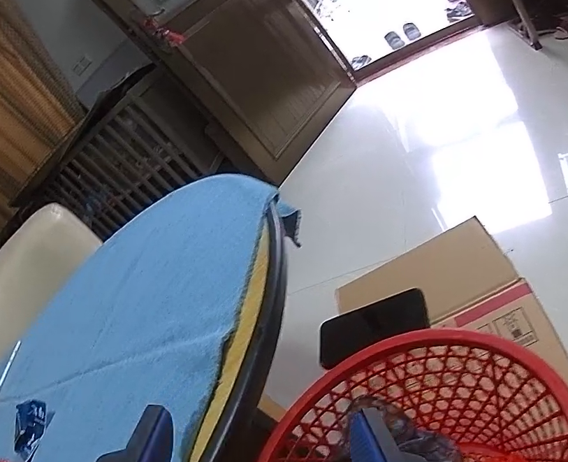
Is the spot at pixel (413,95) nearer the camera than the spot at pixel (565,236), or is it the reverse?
spot at pixel (565,236)

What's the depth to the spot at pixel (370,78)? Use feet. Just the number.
8.6

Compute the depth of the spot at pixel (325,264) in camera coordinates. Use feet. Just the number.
4.8

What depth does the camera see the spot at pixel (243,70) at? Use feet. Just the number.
6.8

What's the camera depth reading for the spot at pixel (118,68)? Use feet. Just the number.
8.9

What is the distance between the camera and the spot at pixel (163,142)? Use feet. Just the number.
7.5

